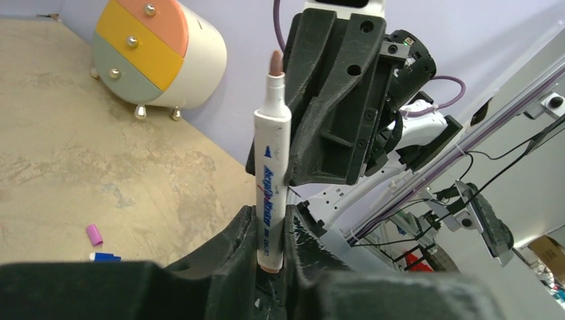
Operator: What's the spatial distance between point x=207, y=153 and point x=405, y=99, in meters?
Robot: They're about 0.583 meters apart.
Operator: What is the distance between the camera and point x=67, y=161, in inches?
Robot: The depth is 18.2 inches.
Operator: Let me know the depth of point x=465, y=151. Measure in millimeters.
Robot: That's 730 millimeters.
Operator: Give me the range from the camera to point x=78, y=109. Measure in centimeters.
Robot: It's roughly 55.7 centimeters from the lens.
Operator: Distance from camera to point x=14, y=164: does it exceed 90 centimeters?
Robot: Nope.
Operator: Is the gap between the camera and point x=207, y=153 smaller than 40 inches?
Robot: Yep.
